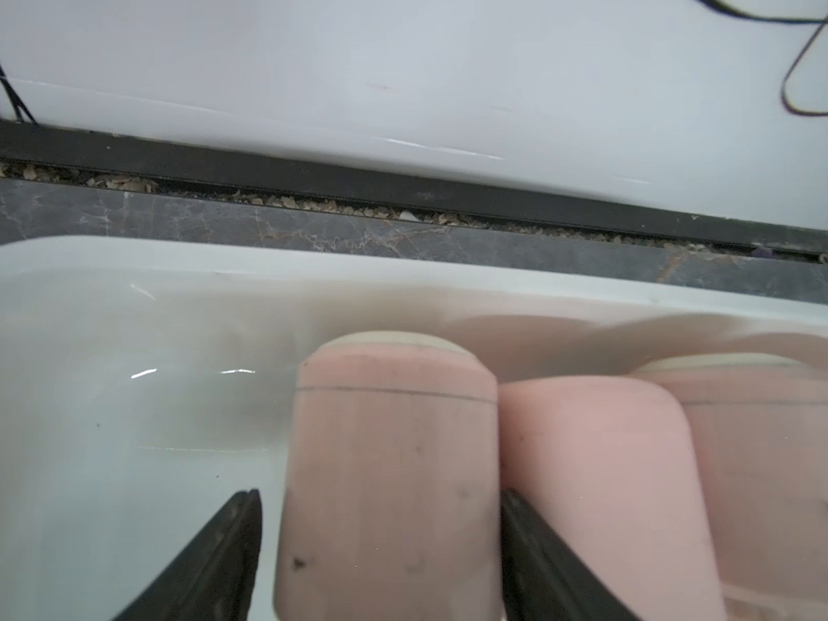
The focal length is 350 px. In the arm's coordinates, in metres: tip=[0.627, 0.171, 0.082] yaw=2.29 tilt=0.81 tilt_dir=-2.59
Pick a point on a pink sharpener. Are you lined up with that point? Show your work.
Pink sharpener: pixel (389, 456)
Where the gripper would land, going straight down: (377, 507)
Gap right in the picture ≈ -0.003 m
Gap up in the picture ≈ 0.013 m
Picture right, in the arm's axes = (cos(yaw), sin(yaw)) = (cos(2.29), sin(2.29)) = (-0.659, 0.752)
Picture up, in the arm's axes = (-sin(yaw), cos(yaw)) = (-0.752, -0.659)
Move = gap right × picture right + gap up × picture up = -0.003 × (-0.659, 0.752) + 0.013 × (-0.752, -0.659) = (-0.008, -0.011) m
Target = tip + move = (0.627, 0.171) + (-0.008, -0.011) = (0.619, 0.160) m
Length of the move = √((-0.008)² + (-0.011)²) = 0.014 m
Lined up (within 0.02 m)? 0.014 < 0.02, so yes
